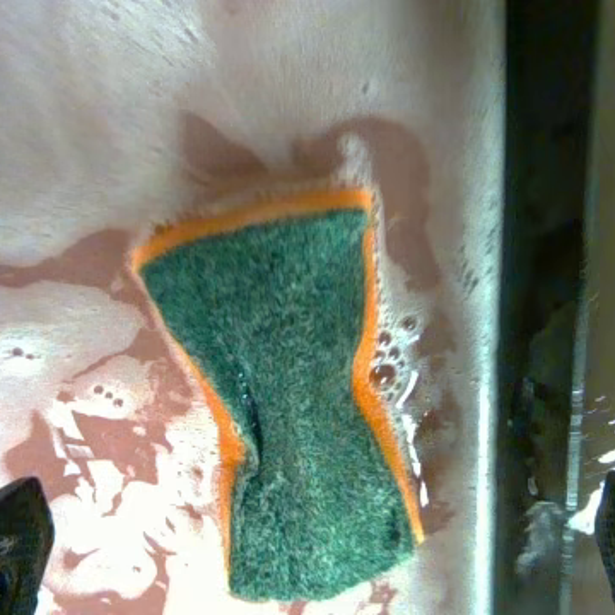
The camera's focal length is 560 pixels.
### Estimate the gripper-frame move that brings the fingertips to the sponge. (Unit: millimeters) Answer in JSON. Positive means right and up and forward.
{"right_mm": -13, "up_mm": 27, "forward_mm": 38}

